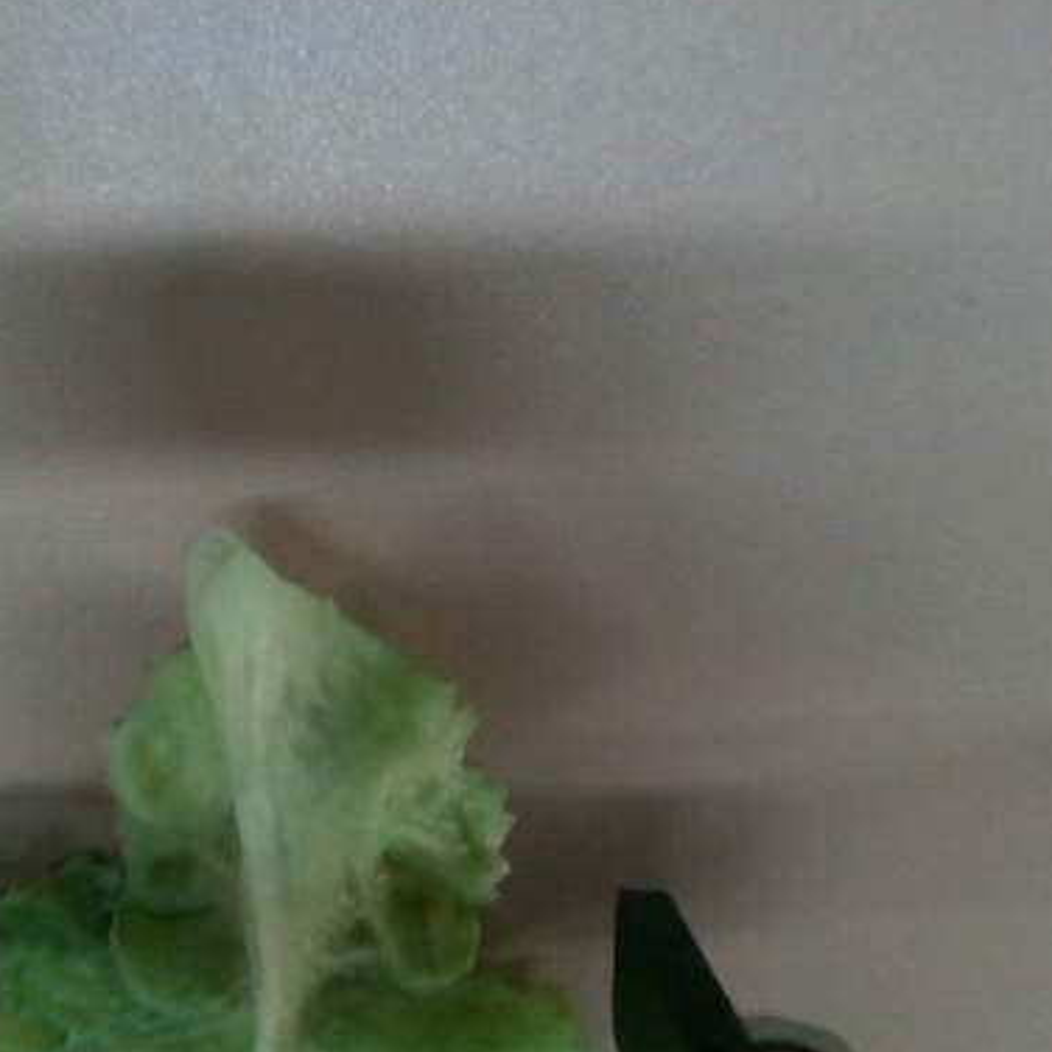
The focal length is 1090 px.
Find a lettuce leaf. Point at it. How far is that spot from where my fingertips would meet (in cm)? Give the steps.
Where the fingertips would meet: at (313, 919), depth ~ 16.4 cm
Lettuce leaf: at (244, 1008), depth ~ 16.3 cm
Ahead = object depth - fingertip depth = 16.3 - 16.4 = -0.1 cm
Right of the fingertips ~ -1.0 cm
Down from the fingertips ~ 1.3 cm
Distance = sqrt(ahead**2 + right**2 + down**2) = sqrt((-0.1)**2 + (-1.0)**2 + 1.3**2) = 1.6 cm
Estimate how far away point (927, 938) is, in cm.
18.4
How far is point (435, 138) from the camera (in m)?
0.146
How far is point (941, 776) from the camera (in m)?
0.175
